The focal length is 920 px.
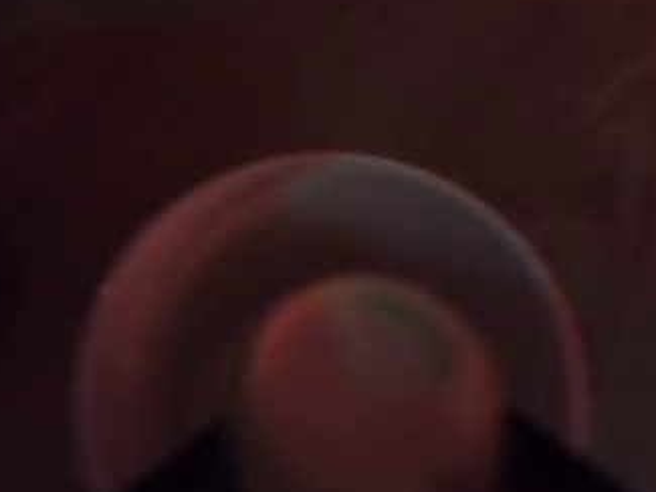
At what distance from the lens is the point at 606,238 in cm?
25.9

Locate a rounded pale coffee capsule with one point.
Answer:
[364, 444]

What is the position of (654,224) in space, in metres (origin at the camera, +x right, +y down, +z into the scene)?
(0.093, -0.006, 0.262)

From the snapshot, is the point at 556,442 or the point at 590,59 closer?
the point at 556,442

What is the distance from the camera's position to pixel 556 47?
0.915 ft

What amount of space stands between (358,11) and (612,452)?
146mm

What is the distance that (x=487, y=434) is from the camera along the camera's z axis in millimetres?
128

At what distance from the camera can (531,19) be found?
281 mm

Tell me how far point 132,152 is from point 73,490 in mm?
93

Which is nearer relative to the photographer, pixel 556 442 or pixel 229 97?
pixel 556 442

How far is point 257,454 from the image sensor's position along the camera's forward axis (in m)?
0.125

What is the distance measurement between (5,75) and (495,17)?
0.481 ft

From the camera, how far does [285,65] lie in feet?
0.886

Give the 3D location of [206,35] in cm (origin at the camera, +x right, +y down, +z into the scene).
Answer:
(-3.6, -6.3, 27.2)

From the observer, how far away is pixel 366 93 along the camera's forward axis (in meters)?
0.269

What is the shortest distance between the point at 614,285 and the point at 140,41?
153mm

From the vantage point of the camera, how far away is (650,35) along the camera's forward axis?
0.926ft

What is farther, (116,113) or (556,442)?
(116,113)
